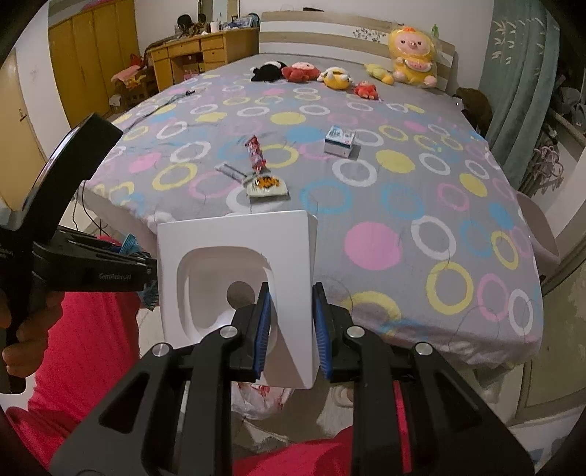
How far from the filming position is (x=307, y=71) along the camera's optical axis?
3.046ft

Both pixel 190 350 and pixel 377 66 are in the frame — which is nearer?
pixel 190 350

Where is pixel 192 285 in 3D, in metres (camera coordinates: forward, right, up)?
(0.117, -0.058, -0.029)

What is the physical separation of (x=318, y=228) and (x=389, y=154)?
1.114ft

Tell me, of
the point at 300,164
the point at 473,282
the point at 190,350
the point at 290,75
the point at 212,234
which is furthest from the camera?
the point at 290,75

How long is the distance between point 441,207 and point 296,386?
48.2 cm

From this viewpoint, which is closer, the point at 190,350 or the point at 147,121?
the point at 190,350

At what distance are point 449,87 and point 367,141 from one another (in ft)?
5.464

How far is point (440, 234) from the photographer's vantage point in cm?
37.1

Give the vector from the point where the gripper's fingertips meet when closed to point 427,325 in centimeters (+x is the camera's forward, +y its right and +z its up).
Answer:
(14.4, 19.8, -9.8)

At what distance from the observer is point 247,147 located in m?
0.509

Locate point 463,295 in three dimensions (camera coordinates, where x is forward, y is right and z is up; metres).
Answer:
(0.291, 0.288, -0.101)

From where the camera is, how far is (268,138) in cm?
55.6

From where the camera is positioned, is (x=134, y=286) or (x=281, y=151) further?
(x=281, y=151)

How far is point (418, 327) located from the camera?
0.911 feet

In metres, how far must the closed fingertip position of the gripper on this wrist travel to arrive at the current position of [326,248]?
0.221

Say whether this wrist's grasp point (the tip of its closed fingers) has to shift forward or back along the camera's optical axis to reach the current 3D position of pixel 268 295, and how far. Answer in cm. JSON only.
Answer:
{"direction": "back", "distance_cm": 2.7}

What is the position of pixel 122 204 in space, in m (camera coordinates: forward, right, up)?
(0.400, -0.388, 0.071)

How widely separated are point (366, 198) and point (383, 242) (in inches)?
4.22

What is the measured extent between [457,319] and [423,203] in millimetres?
255

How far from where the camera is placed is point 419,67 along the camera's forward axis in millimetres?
1060

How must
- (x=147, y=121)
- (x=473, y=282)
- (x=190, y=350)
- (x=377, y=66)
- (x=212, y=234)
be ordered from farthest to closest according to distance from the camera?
1. (x=377, y=66)
2. (x=147, y=121)
3. (x=473, y=282)
4. (x=212, y=234)
5. (x=190, y=350)

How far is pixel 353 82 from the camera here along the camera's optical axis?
1.010 m

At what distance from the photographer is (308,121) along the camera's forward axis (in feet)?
2.087

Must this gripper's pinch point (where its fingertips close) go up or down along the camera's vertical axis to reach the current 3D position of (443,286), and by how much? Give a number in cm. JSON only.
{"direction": "down", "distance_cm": 4.8}

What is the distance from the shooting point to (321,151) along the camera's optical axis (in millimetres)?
523

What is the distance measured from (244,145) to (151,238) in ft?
1.013
